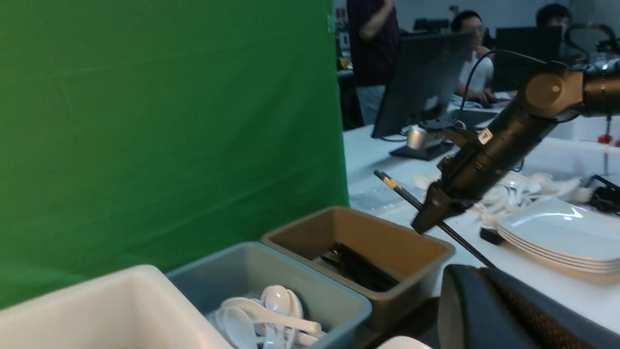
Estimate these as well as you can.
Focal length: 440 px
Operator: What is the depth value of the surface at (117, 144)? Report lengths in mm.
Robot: 635 mm
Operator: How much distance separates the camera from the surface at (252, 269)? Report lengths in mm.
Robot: 816 mm
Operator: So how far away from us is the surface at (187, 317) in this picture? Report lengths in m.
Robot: 0.527 m
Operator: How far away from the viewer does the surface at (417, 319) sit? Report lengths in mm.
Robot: 732 mm
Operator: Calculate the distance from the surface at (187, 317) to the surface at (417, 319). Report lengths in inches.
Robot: 15.4 in
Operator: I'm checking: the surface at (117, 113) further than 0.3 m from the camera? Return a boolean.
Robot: True
